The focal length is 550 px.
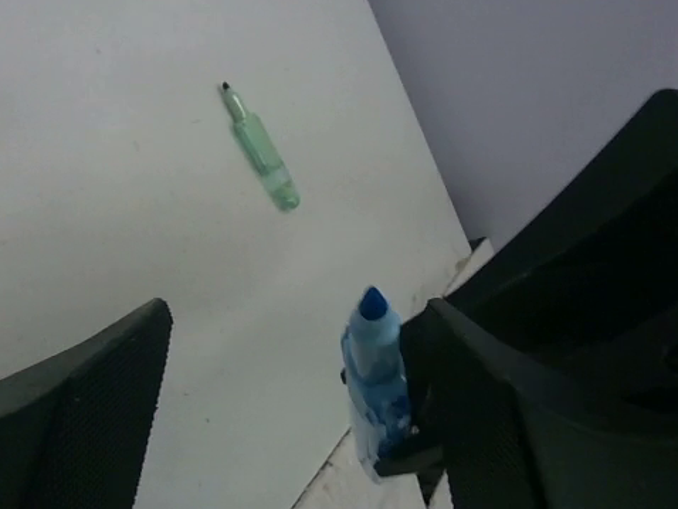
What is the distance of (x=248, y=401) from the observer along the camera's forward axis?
37.6 centimetres

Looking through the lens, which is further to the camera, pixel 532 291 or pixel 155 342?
pixel 532 291

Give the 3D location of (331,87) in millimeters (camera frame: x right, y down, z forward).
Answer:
(-9, -176, 578)

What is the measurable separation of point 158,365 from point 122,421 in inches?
1.11

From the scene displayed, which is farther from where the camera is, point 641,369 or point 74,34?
point 74,34

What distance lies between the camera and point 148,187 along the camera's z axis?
0.353 meters

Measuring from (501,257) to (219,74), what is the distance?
0.343 metres

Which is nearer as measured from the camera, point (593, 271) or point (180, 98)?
point (593, 271)

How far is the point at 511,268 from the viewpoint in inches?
6.28

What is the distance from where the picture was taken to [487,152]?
76.1 centimetres

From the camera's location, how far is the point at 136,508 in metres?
0.294

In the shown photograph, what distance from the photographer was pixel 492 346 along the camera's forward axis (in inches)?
4.38

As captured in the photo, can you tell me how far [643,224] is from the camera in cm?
15.5

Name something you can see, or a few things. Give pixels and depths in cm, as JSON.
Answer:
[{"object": "green marker", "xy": [263, 150], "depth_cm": 44.1}, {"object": "white worktop", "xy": [29, 115], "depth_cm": 29.9}]

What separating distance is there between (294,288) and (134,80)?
19.5 cm

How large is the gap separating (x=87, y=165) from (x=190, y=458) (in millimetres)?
185

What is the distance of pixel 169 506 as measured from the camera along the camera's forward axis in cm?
30.9

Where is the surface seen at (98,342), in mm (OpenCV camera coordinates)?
(-49, 18, 111)
